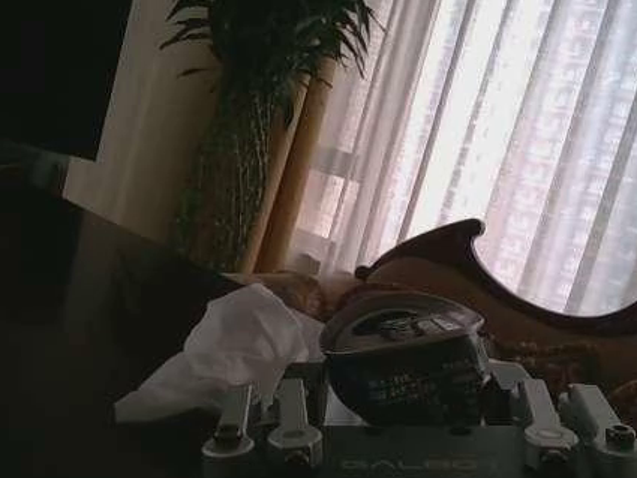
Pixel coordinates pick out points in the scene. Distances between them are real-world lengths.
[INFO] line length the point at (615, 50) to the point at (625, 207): 0.59 m
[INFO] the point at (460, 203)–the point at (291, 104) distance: 0.79 m
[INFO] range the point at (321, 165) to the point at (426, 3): 0.89 m
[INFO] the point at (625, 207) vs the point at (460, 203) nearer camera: the point at (625, 207)
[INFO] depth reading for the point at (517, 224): 2.23 m
